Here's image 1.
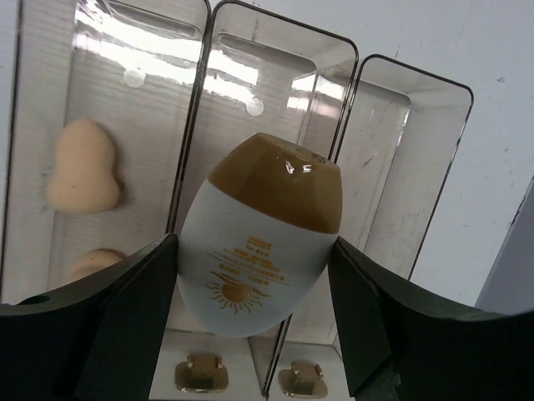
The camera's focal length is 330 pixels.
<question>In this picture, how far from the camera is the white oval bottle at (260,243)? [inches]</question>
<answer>4.6</answer>
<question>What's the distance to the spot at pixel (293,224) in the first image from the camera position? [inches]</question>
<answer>4.5</answer>
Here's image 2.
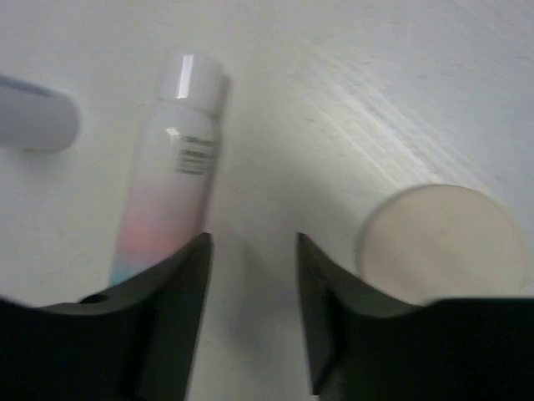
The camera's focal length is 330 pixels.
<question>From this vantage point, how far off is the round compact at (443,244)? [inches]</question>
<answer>7.5</answer>
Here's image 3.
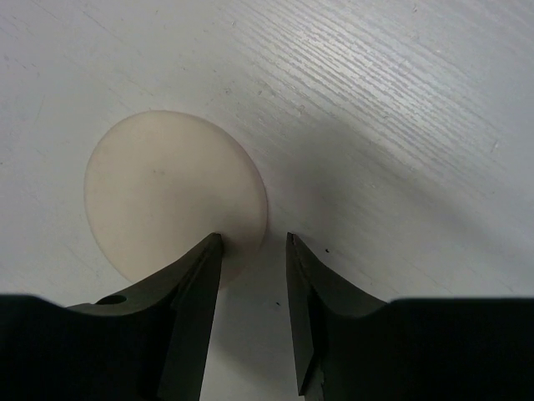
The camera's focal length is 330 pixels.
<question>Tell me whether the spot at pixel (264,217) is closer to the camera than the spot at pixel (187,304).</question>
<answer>no</answer>
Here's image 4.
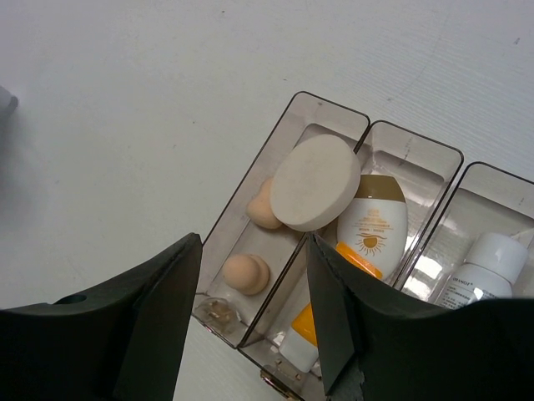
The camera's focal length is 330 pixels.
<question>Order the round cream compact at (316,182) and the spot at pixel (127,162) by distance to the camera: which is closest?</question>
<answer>round cream compact at (316,182)</answer>
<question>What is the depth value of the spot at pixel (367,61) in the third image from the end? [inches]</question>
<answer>7.5</answer>
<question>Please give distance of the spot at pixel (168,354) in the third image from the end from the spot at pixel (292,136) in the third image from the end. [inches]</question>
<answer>5.8</answer>
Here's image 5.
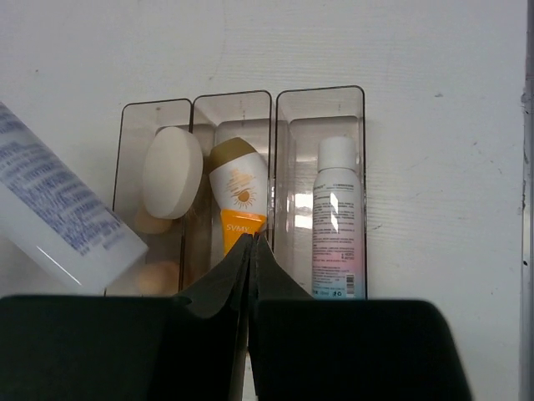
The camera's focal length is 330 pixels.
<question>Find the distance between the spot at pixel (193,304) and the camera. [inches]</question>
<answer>2.9</answer>
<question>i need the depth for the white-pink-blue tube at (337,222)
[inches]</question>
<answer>11.1</answer>
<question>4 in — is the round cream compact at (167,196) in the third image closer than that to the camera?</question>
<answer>no</answer>
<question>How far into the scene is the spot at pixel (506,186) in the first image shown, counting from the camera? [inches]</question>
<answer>11.4</answer>
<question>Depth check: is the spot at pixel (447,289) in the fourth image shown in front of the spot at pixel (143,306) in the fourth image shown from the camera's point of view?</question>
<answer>no</answer>
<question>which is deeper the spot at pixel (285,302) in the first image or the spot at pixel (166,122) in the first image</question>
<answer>spot at pixel (166,122) in the first image</answer>
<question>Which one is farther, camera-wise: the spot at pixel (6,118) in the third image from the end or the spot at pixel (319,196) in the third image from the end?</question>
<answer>spot at pixel (6,118) in the third image from the end</answer>
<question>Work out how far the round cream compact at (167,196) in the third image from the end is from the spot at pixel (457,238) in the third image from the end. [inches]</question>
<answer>5.2</answer>
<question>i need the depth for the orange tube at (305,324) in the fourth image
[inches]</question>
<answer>11.2</answer>
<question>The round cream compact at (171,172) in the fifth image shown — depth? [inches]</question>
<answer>11.6</answer>
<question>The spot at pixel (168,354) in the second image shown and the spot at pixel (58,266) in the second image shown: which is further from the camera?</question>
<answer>spot at pixel (58,266) in the second image shown</answer>
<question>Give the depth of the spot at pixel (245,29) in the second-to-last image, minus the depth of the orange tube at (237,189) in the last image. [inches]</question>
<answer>4.0</answer>
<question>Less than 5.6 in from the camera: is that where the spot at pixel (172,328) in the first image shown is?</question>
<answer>no</answer>
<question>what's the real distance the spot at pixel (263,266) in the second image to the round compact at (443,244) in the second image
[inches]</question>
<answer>4.3</answer>
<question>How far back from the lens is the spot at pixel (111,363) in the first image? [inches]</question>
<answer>3.3</answer>
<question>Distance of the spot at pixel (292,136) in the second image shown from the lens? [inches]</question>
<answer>8.0</answer>
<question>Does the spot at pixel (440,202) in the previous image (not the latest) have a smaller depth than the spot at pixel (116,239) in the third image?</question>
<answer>no</answer>
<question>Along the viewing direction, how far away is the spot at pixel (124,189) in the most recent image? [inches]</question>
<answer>13.1</answer>
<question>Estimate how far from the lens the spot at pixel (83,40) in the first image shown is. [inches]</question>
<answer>7.7</answer>
